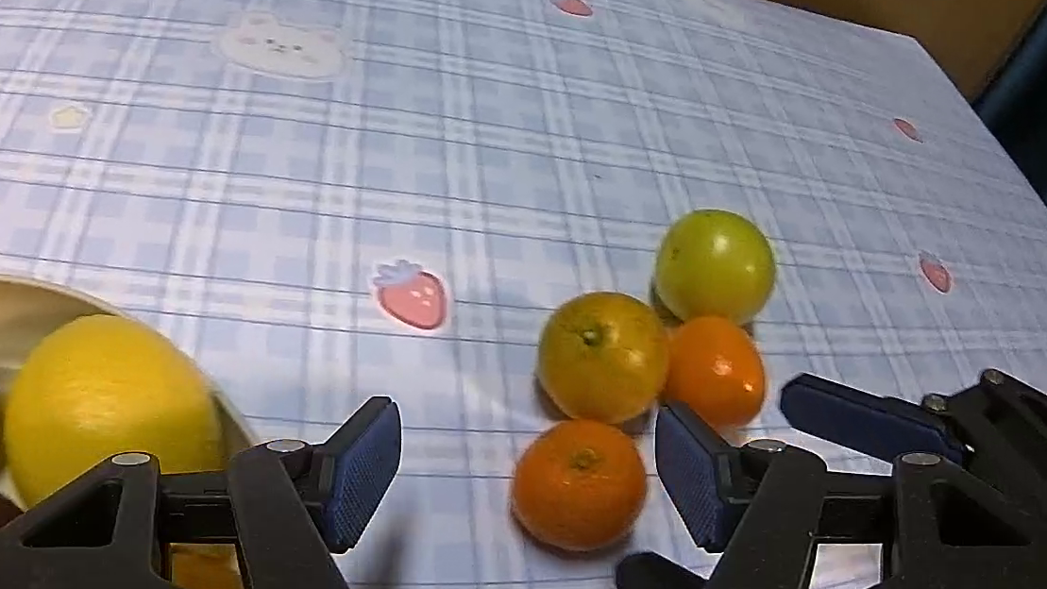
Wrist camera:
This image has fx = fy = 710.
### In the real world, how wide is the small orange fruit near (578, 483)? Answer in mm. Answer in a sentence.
I'd put it at 37 millimeters.

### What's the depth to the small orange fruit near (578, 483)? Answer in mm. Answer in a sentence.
It's roughly 181 millimeters from the lens.

